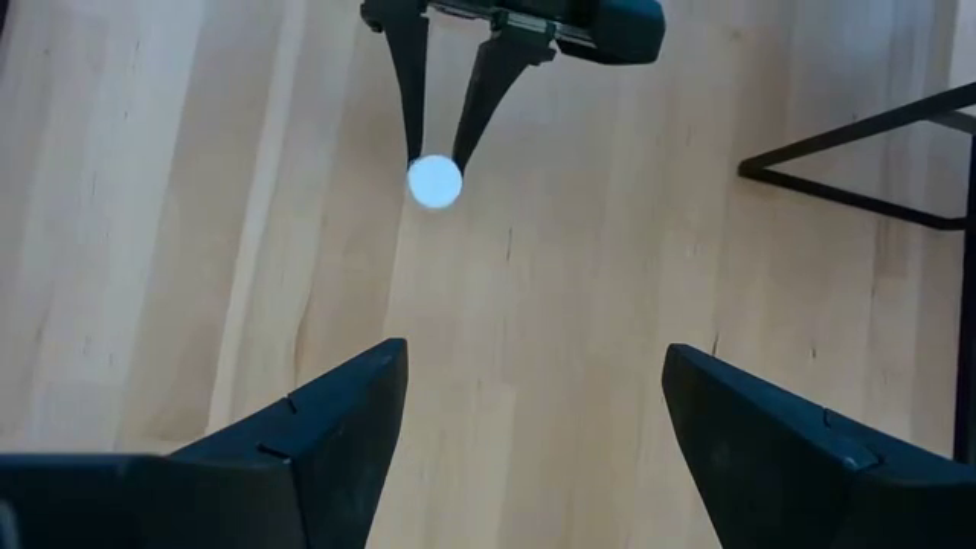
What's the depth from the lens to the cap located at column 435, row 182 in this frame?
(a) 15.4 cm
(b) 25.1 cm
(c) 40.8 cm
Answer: b
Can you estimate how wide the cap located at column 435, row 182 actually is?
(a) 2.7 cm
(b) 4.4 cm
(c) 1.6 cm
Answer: a
